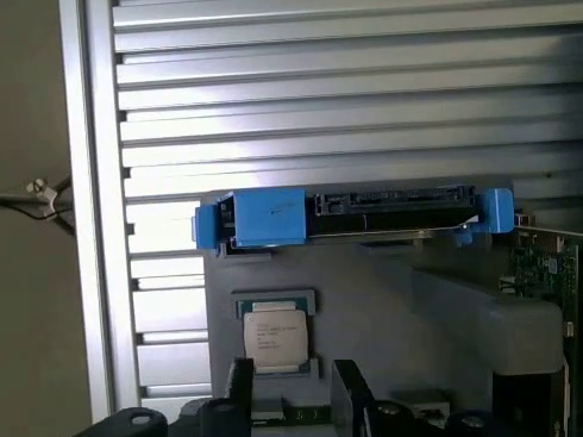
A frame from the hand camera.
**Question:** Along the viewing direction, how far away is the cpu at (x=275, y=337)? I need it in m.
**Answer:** 0.30 m

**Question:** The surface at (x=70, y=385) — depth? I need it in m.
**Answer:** 1.08 m

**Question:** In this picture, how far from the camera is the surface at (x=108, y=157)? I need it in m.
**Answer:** 0.32 m

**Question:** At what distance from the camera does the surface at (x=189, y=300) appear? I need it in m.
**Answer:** 0.32 m

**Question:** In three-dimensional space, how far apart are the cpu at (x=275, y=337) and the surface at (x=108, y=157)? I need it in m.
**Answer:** 0.17 m

